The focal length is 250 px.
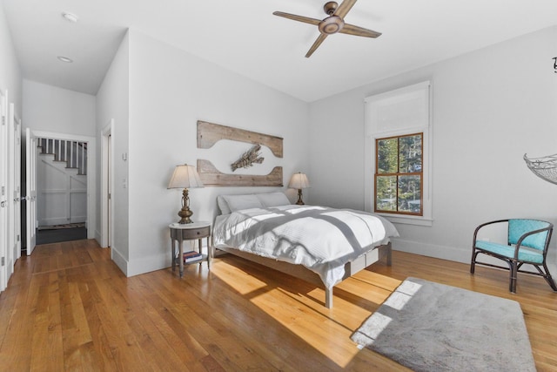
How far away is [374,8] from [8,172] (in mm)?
4544

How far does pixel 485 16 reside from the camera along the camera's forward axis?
2.84 metres

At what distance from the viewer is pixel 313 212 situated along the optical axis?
329 centimetres

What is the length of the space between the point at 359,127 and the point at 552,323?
3613mm

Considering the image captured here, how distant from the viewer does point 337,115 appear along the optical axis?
5148 mm

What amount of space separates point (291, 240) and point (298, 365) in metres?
1.08

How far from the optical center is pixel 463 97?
3.62 meters

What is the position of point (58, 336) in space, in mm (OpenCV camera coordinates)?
(-1599, 1096, 1804)

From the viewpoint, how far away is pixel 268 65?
13.2ft

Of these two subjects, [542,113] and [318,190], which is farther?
[318,190]

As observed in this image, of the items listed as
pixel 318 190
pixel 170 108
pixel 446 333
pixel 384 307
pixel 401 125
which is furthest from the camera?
pixel 318 190

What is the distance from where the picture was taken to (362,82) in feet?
15.1

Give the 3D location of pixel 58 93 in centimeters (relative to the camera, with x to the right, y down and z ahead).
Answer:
(-415, -174, 468)

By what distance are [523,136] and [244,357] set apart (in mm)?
4089

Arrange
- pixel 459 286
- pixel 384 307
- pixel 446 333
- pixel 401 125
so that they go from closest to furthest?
pixel 446 333 < pixel 384 307 < pixel 459 286 < pixel 401 125

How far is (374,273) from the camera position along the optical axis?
10.1 feet

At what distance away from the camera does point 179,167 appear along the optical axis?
3.18m

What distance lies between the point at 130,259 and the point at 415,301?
3174 millimetres

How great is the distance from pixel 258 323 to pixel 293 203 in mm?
3468

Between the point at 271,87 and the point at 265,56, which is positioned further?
the point at 271,87

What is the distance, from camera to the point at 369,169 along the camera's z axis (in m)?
4.62

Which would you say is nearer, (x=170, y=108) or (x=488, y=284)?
(x=488, y=284)

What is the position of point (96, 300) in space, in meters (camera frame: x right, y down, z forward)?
(-1.74, 1.09, 2.36)
